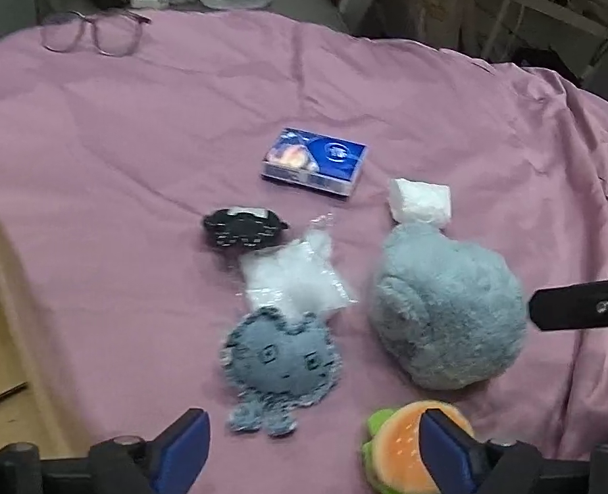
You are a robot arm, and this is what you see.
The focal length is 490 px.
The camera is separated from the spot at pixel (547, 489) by 81 mm.
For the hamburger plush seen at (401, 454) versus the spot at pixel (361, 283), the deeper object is the spot at pixel (361, 283).
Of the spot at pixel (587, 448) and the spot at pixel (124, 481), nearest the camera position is the spot at pixel (124, 481).
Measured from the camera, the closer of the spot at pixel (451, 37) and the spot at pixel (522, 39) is the spot at pixel (451, 37).
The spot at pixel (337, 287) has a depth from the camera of 281 mm.
